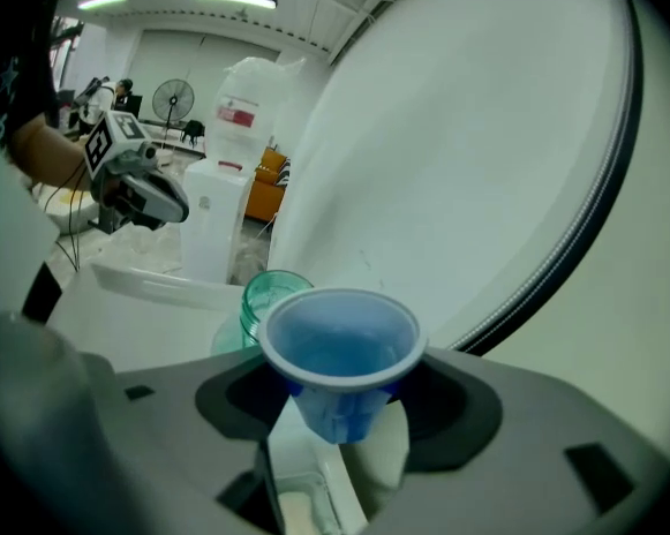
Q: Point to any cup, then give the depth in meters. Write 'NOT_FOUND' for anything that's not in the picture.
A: (340, 352), 0.10 meters
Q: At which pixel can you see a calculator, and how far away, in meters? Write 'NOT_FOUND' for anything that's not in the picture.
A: NOT_FOUND
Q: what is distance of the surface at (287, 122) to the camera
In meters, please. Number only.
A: 2.71
